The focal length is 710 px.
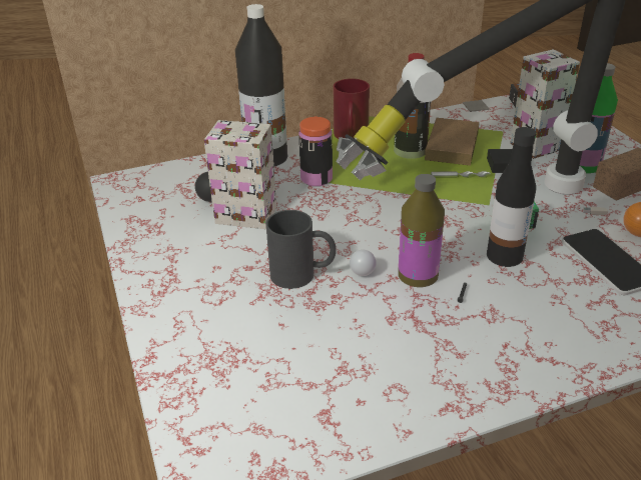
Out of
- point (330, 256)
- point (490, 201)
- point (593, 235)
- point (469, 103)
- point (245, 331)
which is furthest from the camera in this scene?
point (469, 103)

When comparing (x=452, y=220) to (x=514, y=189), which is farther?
(x=452, y=220)

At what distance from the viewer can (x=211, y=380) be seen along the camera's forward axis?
3.181ft

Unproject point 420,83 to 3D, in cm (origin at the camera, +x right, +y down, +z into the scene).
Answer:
(16.5, -26.0, 117.3)

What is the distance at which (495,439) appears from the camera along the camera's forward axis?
2.975ft

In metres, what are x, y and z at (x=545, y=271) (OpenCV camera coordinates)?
(0.364, 0.051, 1.145)

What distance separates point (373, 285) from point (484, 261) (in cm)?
19.5

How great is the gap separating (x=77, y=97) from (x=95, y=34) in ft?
0.52

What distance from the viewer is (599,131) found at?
4.372 feet

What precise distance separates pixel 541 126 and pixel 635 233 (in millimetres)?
306

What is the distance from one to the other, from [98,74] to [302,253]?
0.85m

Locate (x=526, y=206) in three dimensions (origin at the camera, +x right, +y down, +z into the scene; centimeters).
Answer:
(31.7, -5.2, 108.9)

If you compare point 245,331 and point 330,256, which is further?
point 330,256

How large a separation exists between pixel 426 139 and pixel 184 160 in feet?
1.63

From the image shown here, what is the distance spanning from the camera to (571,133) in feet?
4.11

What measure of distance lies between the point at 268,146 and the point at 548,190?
1.768ft

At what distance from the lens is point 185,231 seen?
1.26 metres

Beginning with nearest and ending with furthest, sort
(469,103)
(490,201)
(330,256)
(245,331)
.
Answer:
1. (245,331)
2. (330,256)
3. (490,201)
4. (469,103)

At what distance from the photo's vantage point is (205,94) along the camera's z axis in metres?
1.78

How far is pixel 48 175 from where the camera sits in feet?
9.12

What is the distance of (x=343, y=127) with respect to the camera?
1.50 metres

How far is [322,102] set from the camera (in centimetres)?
190.9
